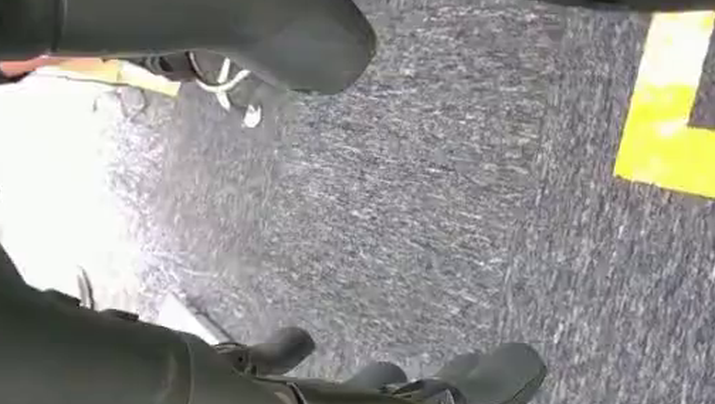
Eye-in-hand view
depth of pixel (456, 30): 77.9 cm
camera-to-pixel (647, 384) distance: 56.8 cm
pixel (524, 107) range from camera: 69.7 cm
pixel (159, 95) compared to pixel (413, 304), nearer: pixel (413, 304)
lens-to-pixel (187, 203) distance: 121.5 cm
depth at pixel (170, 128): 129.1 cm
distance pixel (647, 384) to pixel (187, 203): 90.3 cm
